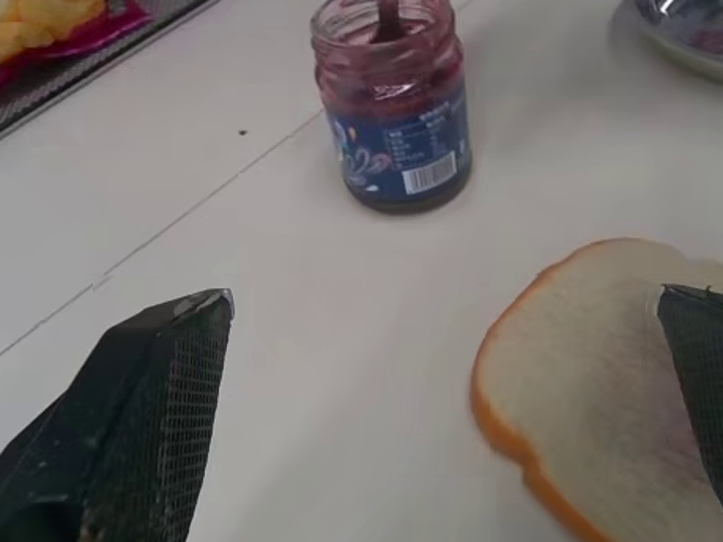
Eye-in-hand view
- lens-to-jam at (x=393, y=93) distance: 221mm
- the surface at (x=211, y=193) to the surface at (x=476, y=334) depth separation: 82mm
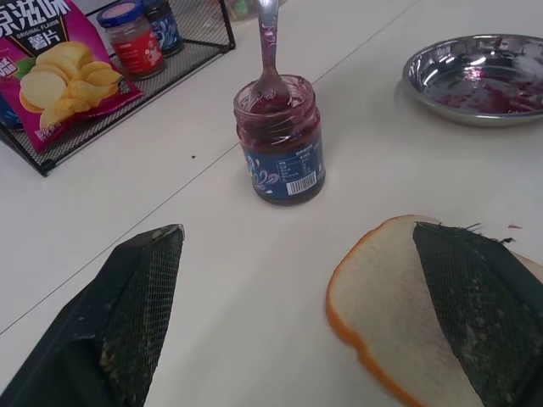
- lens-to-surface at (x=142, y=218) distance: 282mm
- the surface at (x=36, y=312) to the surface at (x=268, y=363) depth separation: 51mm
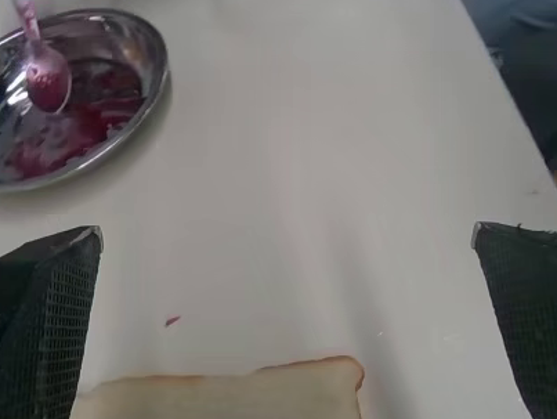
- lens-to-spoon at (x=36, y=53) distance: 308mm
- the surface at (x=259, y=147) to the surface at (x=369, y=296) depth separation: 54mm
